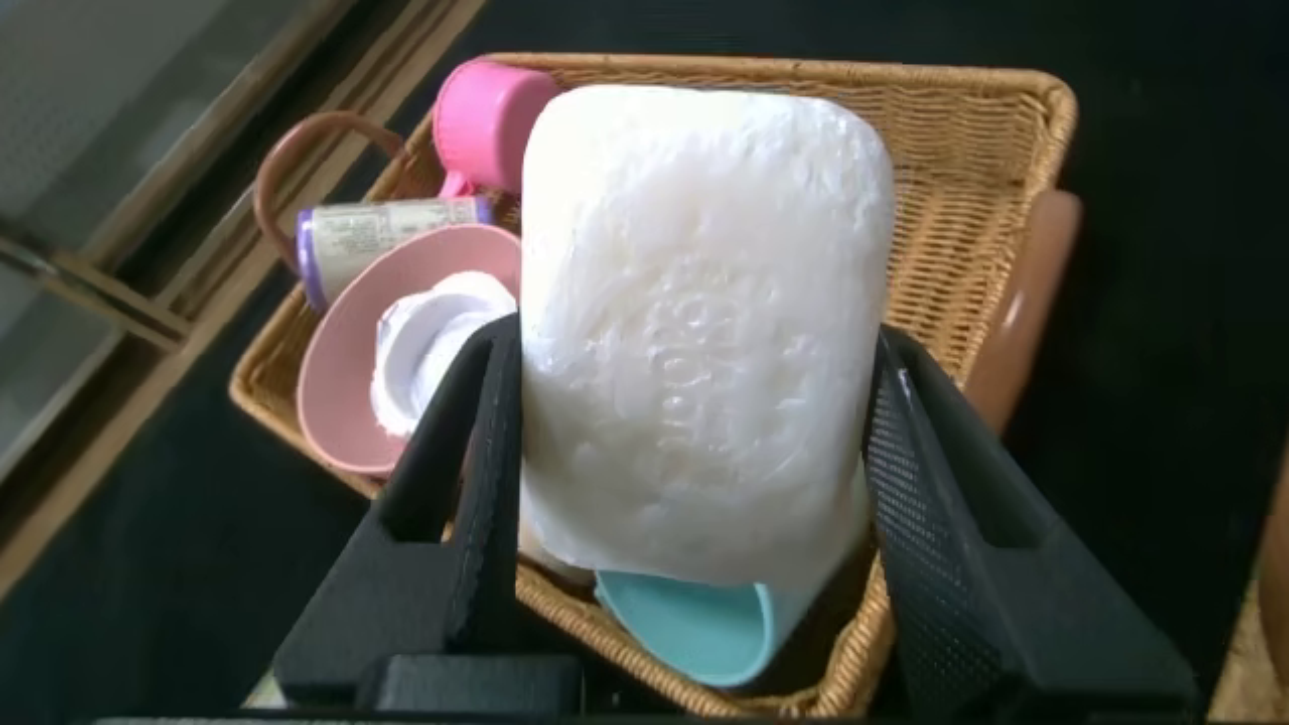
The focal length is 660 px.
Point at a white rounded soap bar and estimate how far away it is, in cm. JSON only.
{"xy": [701, 333], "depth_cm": 11.3}
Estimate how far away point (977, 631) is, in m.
0.081
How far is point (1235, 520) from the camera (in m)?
0.244
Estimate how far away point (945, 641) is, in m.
0.090
